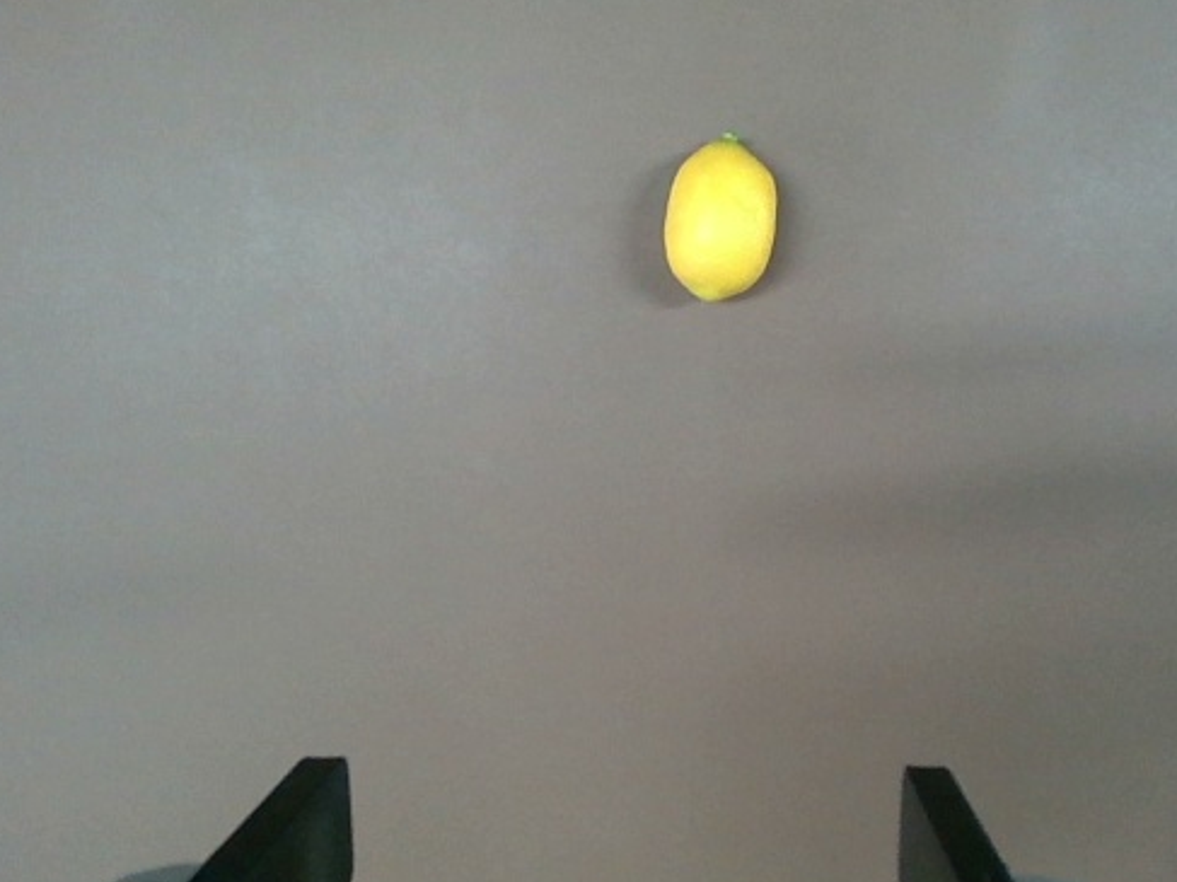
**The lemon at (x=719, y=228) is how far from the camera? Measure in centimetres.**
50.3 cm

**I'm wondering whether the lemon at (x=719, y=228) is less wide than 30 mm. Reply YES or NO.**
NO

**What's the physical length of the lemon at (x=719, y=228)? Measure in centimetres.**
8.8 cm

